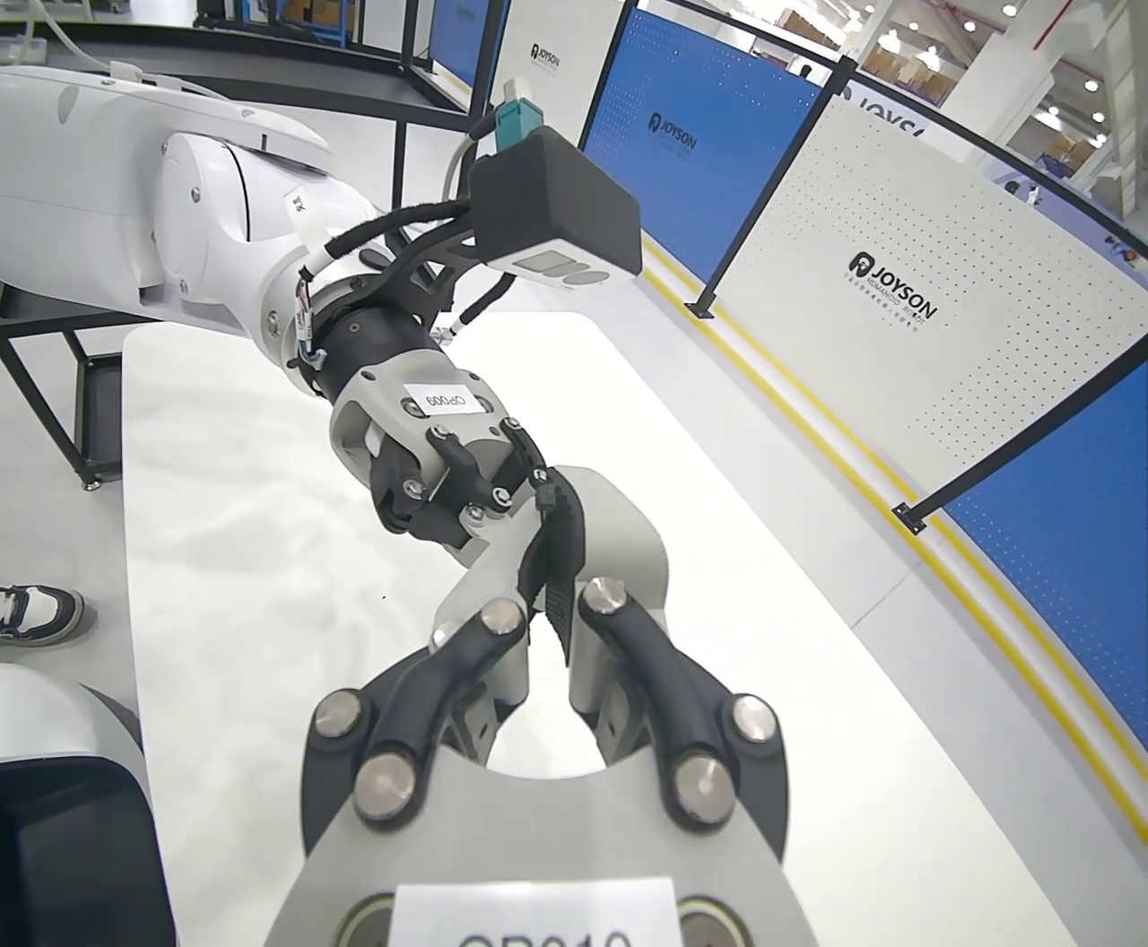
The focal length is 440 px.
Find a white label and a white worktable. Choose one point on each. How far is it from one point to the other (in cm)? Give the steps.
White label: at (635, 912), depth ≈ 5.0 cm
White worktable: at (273, 593), depth ≈ 31.2 cm
Gap across the image ≈ 21.6 cm
Depth gap = 31.2 − 5.0 = 26.2 cm
Total distance = √(gap across the image² + depth gap²) = √(21.6² + 26.2²) = 34.0 cm
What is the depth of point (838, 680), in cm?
42.0
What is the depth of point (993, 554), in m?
1.483
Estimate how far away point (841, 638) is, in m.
0.452
